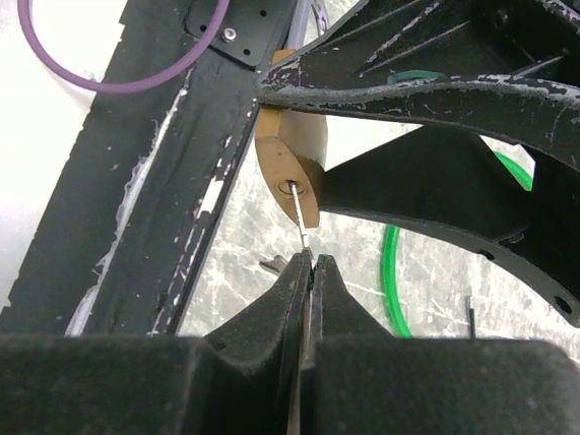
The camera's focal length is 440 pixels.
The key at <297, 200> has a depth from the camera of 17 cm.
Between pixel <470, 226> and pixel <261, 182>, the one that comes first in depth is pixel <470, 226>.
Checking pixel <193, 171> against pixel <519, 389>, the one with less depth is pixel <519, 389>.
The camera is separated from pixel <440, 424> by 3 cm.
